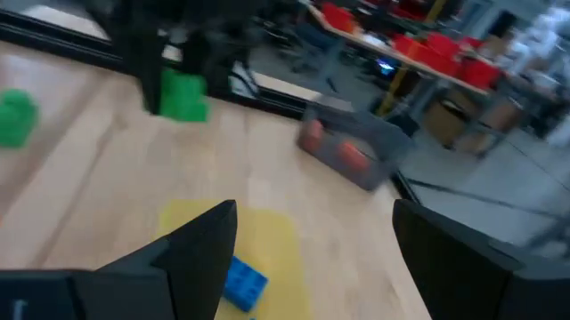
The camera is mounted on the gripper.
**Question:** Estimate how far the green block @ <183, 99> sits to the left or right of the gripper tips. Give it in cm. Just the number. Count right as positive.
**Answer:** -10.0

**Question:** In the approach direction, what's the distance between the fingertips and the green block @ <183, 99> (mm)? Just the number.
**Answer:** 154

